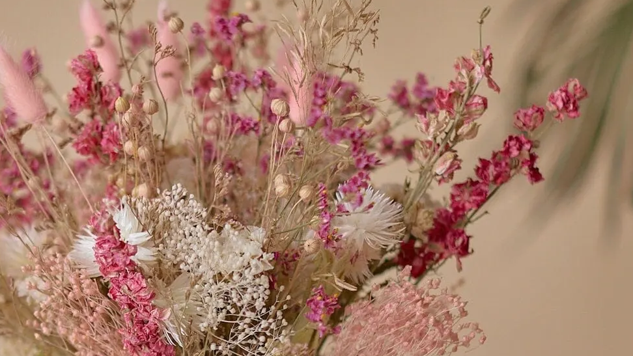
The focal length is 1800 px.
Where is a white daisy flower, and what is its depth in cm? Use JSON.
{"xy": [367, 227], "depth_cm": 104.2}
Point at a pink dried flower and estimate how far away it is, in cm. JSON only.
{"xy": [133, 299], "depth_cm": 101.7}
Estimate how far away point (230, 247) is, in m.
1.017
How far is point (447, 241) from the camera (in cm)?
108.9
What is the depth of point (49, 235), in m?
1.089
